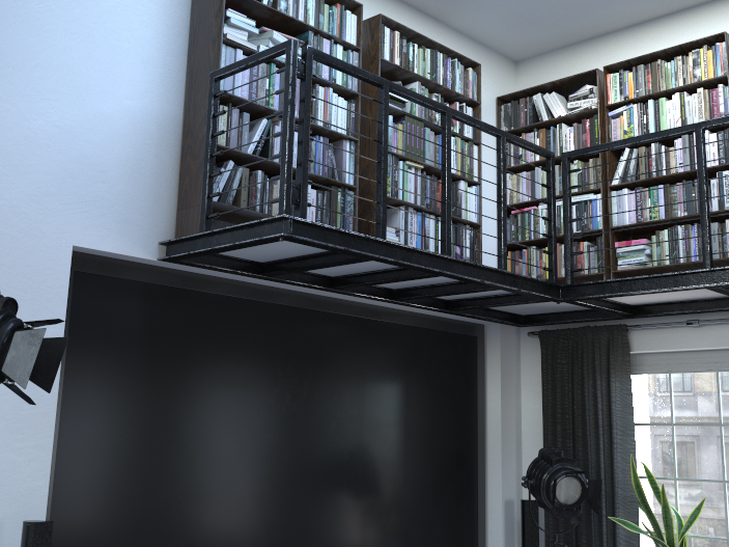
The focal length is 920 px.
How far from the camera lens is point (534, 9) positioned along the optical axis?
6.32 metres

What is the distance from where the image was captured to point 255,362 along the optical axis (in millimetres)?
5129

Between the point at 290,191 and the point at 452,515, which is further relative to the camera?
the point at 452,515

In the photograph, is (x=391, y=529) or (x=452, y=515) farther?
(x=452, y=515)

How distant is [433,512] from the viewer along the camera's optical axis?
6090 mm

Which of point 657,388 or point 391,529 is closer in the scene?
point 391,529

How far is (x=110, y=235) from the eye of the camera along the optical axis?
441cm

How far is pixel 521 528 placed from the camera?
6571 millimetres

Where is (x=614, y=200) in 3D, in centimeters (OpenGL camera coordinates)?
(167, 49, -615)

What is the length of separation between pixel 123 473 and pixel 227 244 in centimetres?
125

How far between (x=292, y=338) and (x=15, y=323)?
2295 mm

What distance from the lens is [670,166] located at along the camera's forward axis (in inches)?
232

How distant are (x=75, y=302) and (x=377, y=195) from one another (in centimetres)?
154

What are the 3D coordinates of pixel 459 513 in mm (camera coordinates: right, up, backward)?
(641, -1607, -6282)

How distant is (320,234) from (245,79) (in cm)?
113

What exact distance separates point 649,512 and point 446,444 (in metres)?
1.34

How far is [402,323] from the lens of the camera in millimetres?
6060

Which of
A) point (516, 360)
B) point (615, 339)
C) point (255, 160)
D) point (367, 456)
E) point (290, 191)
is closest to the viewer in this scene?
point (290, 191)

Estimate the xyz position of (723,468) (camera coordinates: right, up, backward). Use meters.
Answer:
(2.23, -1.21, -5.81)

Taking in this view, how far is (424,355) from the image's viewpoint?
619cm

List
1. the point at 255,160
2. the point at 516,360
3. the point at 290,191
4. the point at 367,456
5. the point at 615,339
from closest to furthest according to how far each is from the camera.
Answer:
the point at 290,191, the point at 255,160, the point at 367,456, the point at 615,339, the point at 516,360

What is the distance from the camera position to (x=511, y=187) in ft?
22.1

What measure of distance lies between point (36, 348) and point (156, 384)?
1564 millimetres
